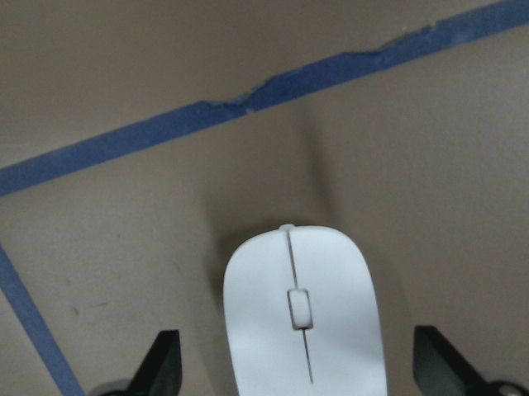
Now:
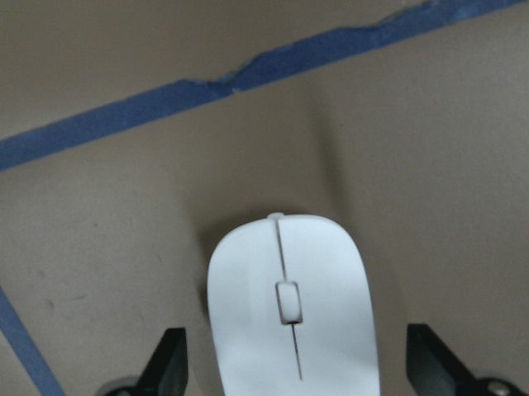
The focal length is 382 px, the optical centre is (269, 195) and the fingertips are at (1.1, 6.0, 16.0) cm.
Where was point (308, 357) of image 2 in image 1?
[318, 360]
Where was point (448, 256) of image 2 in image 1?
[451, 265]
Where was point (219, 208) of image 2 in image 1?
[233, 219]
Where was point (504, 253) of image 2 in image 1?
[505, 262]
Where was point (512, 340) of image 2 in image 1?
[517, 344]
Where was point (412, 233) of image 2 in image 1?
[416, 243]
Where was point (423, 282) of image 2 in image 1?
[427, 289]
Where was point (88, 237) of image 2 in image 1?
[112, 247]
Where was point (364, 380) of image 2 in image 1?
[372, 381]
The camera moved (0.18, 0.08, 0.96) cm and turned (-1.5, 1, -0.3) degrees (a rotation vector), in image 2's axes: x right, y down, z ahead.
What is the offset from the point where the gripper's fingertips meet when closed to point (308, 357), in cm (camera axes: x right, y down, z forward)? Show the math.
In image 1: (318, 360)
Lens distortion: small
Corrected for the turn = (318, 360) rotated by (1.5, -1, 0.3) degrees = (310, 348)
Disparity in y = 348 − 357 = -9 px, too small to triangulate
Depth ≈ 13.6 cm
Right of the camera = (x − centre x) × depth ÷ focal length = (308 − 269) × 13.6 ÷ 382 = 1.4 cm
Down from the camera = (y − centre y) × depth ÷ focal length = (357 − 195) × 13.6 ÷ 382 = 5.8 cm
Offset = (right, down, depth) − fingertips = (1.4, 5.8, 13.6) − (1.1, 6.0, 16.0) = (0.3, -0.2, -2.4) cm
Between the fingers? yes
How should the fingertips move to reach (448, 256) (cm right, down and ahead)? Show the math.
In image 1: (451, 265)
Lens distortion: small
Corrected for the turn = (451, 265) rotated by (1.5, -1, 0.3) degrees = (442, 255)
Disparity in x = 442 − 448 = -6 px, too small to triangulate
Depth ≈ 15.2 cm
Right of the camera = (x − centre x) × depth ÷ focal length = (448 − 269) × 15.2 ÷ 382 = 7.1 cm
Down from the camera = (y − centre y) × depth ÷ focal length = (256 − 195) × 15.2 ÷ 382 = 2.4 cm
Offset = (right, down, depth) − fingertips = (7.1, 2.4, 15.2) − (1.1, 6.0, 16.0) = (6.0, -3.6, -0.8) cm
Between the fingers? no
